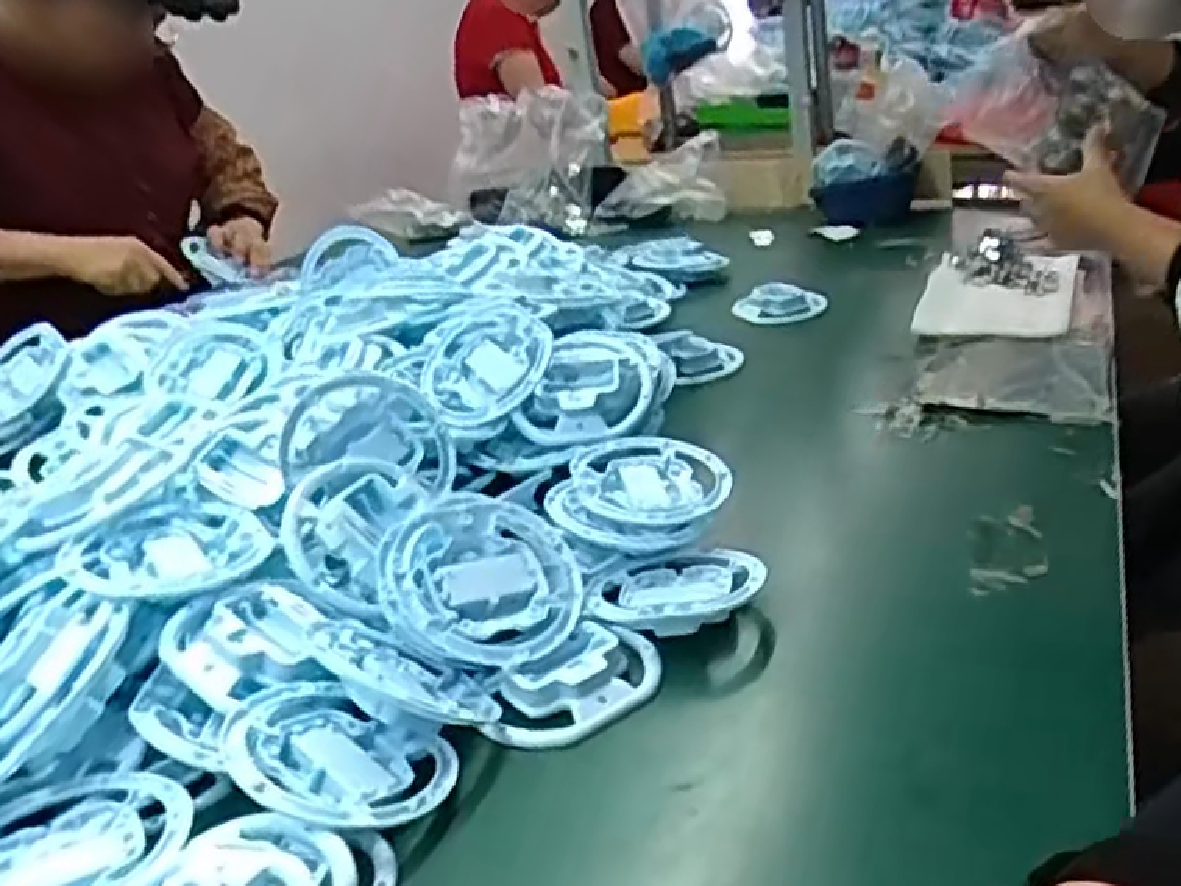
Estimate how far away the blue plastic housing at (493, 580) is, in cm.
59.6
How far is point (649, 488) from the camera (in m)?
0.675
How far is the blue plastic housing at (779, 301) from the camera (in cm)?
110.9
